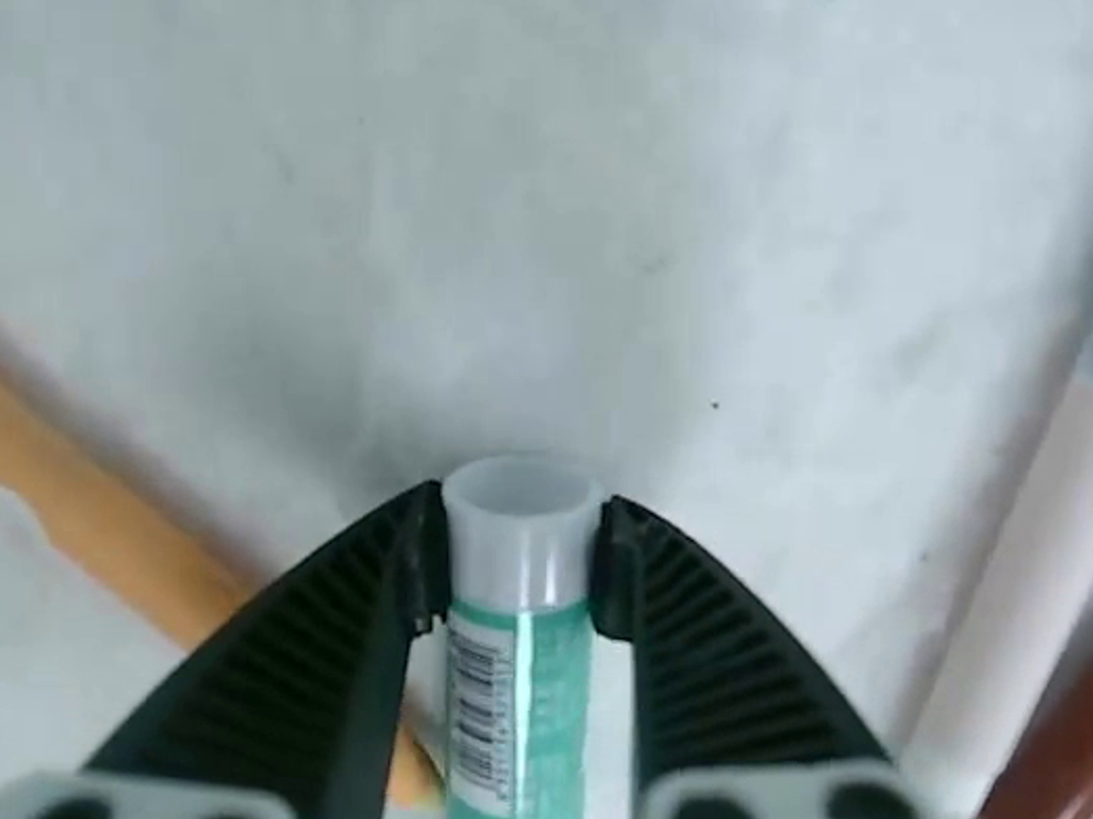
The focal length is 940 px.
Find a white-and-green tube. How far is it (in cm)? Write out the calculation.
Position in the image: (514, 669)
Edges: (445, 668), (589, 668)
Apparent size = 589 - 445 = 144 px
True size ≈ 2.0 cm
Depth = focal length × true size / apparent size = 940 × 2.0 / 144 = 13.1 cm
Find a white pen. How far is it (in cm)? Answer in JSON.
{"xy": [1077, 567], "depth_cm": 14.3}
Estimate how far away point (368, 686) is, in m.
0.097
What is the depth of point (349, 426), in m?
0.142
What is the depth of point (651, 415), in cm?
14.3
